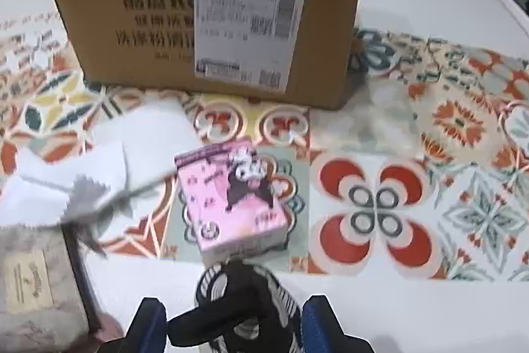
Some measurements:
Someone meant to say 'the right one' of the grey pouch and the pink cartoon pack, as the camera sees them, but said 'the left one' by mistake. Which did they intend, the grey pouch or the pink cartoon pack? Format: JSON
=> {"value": "the pink cartoon pack"}
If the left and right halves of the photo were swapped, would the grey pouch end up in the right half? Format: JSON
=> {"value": "yes"}
